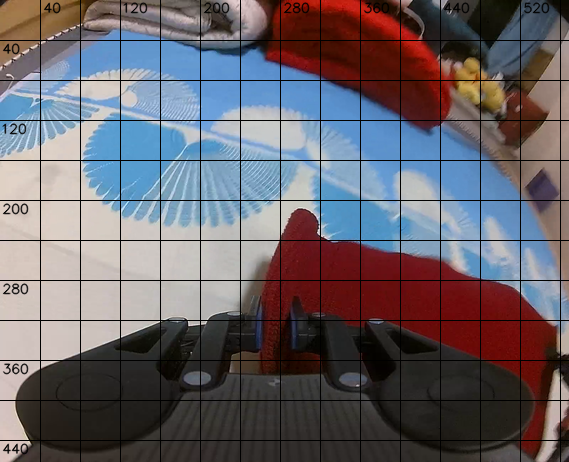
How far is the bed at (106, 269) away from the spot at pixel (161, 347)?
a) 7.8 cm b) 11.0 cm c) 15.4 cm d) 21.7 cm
c) 15.4 cm

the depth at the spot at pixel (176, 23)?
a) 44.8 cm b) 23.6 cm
a) 44.8 cm

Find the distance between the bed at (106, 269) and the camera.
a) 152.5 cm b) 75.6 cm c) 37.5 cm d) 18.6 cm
d) 18.6 cm

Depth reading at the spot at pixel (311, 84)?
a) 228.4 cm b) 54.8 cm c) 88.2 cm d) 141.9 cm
b) 54.8 cm

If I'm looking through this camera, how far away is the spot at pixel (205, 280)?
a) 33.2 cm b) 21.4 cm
b) 21.4 cm

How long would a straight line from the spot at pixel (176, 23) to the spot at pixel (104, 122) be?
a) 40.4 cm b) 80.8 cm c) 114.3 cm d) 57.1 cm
a) 40.4 cm

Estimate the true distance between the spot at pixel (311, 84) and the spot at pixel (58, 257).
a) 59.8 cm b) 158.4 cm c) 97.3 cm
a) 59.8 cm

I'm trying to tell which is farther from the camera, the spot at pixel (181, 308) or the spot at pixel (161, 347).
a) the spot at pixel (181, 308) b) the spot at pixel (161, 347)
a) the spot at pixel (181, 308)

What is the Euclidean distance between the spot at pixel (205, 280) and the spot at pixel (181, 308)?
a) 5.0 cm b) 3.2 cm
b) 3.2 cm

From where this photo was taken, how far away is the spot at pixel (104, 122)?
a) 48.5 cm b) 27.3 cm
b) 27.3 cm

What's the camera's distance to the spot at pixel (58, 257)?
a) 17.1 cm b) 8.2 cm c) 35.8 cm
a) 17.1 cm

